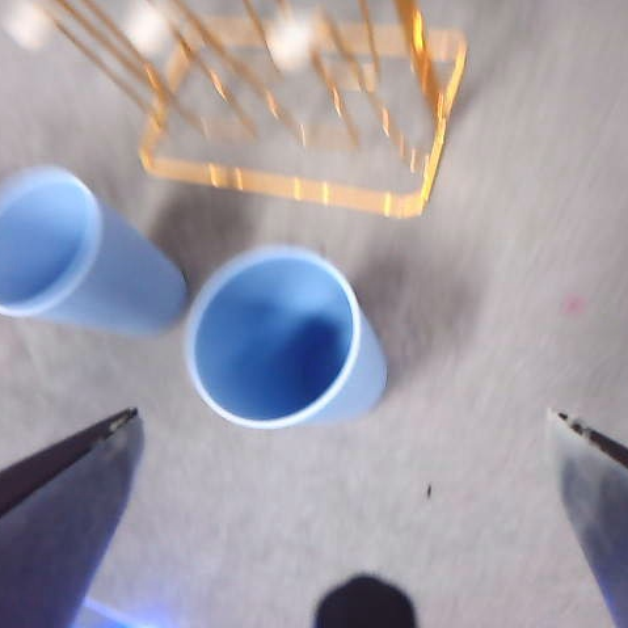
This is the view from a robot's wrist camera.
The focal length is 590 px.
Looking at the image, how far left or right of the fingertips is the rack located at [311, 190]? Left by 3.1 centimeters
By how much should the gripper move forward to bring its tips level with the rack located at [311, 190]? 28.8 centimeters
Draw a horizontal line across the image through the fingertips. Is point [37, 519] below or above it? Below
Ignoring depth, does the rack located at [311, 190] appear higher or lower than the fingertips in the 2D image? Higher
